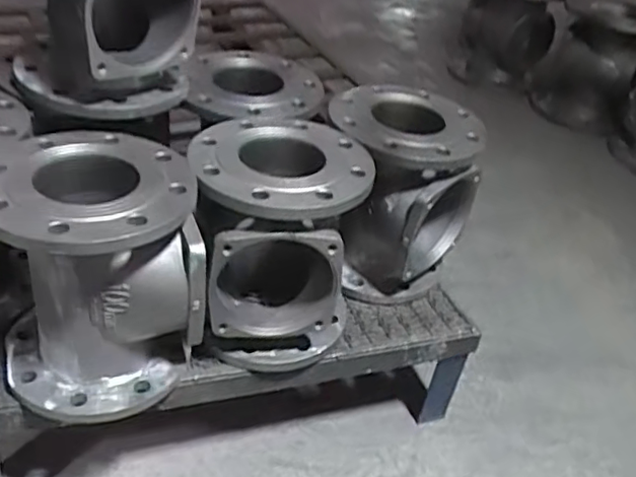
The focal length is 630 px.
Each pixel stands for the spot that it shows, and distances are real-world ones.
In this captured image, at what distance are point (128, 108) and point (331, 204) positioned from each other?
0.915 feet

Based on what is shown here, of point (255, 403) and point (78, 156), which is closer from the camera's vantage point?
point (78, 156)

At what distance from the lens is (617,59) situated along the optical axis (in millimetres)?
1905

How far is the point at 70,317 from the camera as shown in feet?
2.102

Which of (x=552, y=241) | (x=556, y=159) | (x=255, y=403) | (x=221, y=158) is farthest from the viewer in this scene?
(x=556, y=159)

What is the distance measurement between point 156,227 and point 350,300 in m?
0.399

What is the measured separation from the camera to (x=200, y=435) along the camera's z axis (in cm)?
93.4

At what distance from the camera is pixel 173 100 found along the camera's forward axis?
2.567ft

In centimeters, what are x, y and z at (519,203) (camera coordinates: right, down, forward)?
(47.6, -8.3, 148.7)

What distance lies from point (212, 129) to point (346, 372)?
0.360 metres

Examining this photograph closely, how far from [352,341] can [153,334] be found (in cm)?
28.4

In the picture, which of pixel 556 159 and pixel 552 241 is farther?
pixel 556 159

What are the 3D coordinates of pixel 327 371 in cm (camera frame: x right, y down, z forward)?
(1.2, 17.6, 82.5)

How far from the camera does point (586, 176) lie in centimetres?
167.5

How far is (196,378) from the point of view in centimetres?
76.7

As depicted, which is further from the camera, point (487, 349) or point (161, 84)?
point (487, 349)

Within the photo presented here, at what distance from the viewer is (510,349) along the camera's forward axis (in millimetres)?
1157

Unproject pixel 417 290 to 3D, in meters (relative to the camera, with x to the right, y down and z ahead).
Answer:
(0.149, 0.079, 0.943)

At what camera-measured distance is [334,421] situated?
0.979 metres

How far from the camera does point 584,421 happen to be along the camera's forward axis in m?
1.055

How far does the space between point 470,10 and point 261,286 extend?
59.89 inches

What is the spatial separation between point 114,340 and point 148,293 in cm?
7.9

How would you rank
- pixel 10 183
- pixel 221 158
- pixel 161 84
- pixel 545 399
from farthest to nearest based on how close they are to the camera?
pixel 545 399
pixel 161 84
pixel 221 158
pixel 10 183
